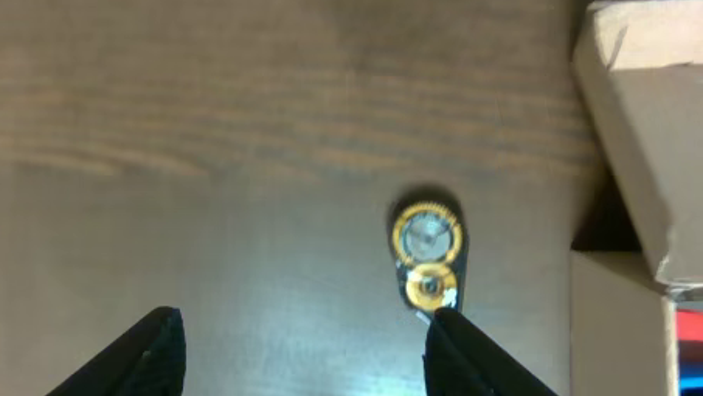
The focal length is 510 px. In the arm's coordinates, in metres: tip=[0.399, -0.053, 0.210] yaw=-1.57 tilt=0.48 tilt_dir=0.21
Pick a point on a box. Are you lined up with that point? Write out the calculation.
Box: pixel (685, 58)
Going straight down, the gripper lands at: (336, 218)
Error right in the image ~ 0.187 m
Error up in the image ~ 0.092 m
Image right, in the arm's axes = (cos(yaw), sin(yaw)) = (cos(-1.57), sin(-1.57)) = (0.001, -1.000)
Image up, in the arm's axes = (-sin(yaw), cos(yaw)) = (1.000, 0.001)
Move = error right * image right + error up * image up = 0.187 * (0.001, -1.000) + 0.092 * (1.000, 0.001) = (0.092, -0.187) m
Target = tip + move = (0.399, -0.053) + (0.092, -0.187) = (0.491, -0.240) m
Length of the move = sqrt(0.092**2 + (-0.187)**2) = 0.208 m
Lined up (within 0.02 m)? 0.208 >= 0.02, so no
